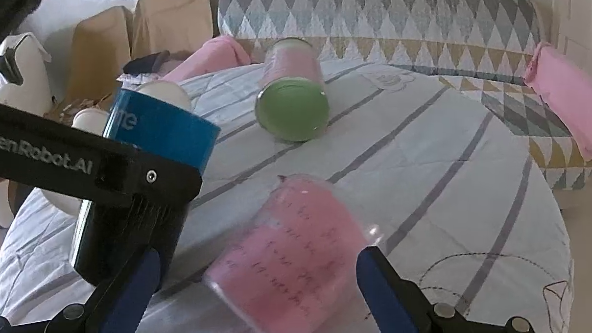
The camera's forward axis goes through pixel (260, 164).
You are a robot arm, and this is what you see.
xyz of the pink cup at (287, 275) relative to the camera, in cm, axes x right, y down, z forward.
[1.2, 4.1, 11.3]
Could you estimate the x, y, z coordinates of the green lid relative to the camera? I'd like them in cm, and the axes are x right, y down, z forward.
[3.1, -5.3, 25.2]
